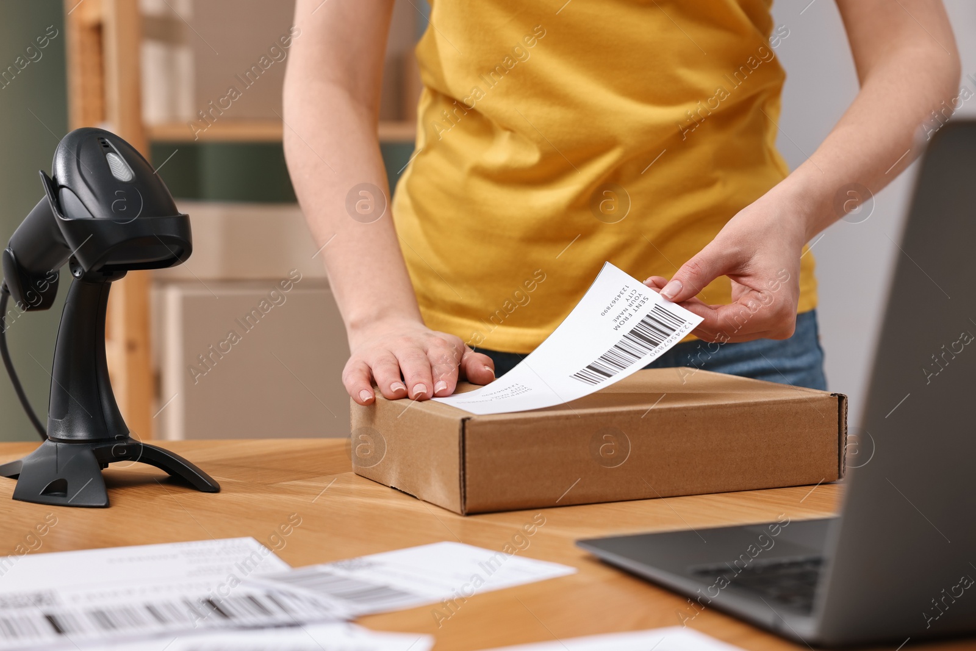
* **direct distance the blue jeans @ (736,356)–the paper sheet on table @ (416,577):** 58.4 cm
* **direct distance the cardboard box @ (605,442)–the laptop keyboard @ (773,579):** 24.6 cm
* **the spot at (484,255) ↔ the spot at (918,394) distance:** 72.1 cm
